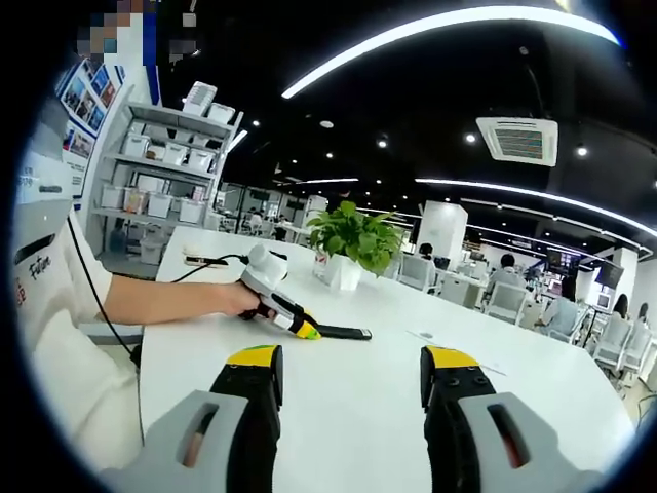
[request] Using depth, how far is the spot at pixel [404, 272] from the spot at pixel [439, 280] in meters?
[reply] 0.81 m
[request] Using depth, how far is the spot at pixel [420, 202] from the spot at pixel [449, 141] in meters?
[reply] 2.44 m
[request] Using depth, how far is the spot at pixel [335, 307] from the spot at pixel [216, 174] in meters?
[reply] 2.11 m
[request] In this picture, how far from the camera is the spot at pixel [449, 141] in meters?
[reply] 2.86 m
[request] is the spot at pixel [317, 78] more distant from the lens than the spot at pixel [420, 202]
[reply] no
[request] Please tell me the depth of the spot at pixel [439, 280] as seen from the camera. I need it in meters.
[reply] 3.28 m
[request] Depth check: which is nearer the camera, the spot at pixel [216, 174] or the spot at pixel [335, 307]?
[reply] the spot at pixel [335, 307]
